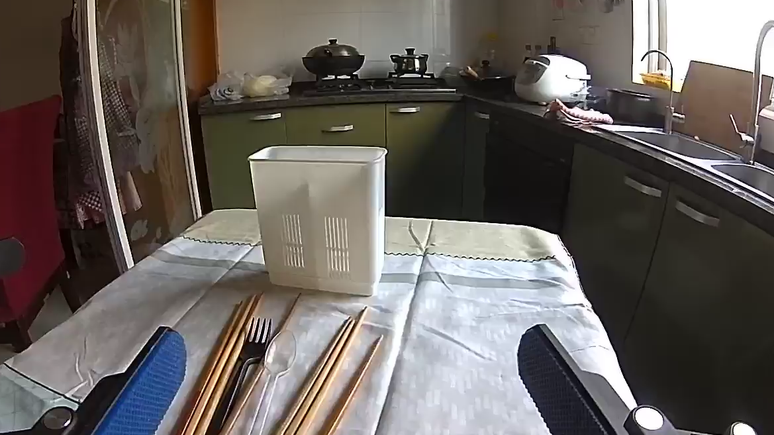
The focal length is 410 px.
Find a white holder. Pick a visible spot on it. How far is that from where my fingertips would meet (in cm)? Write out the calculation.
Where the fingertips would meet: at (349, 333), depth: about 12.9 cm
White holder: at (320, 220), depth: about 43.1 cm
Ahead = object depth - fingertip depth = 43.1 - 12.9 = 30.2 cm
Right of the fingertips: about -2.7 cm
Down from the fingertips: about -3.7 cm
Total distance = sqrt(ahead^2 + right^2 + down^2) = sqrt(30.2^2 + (-2.7)^2 + (-3.7)^2) = 30.5 cm
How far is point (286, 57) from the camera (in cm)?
222.1
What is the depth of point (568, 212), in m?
1.128
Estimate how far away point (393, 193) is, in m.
2.037
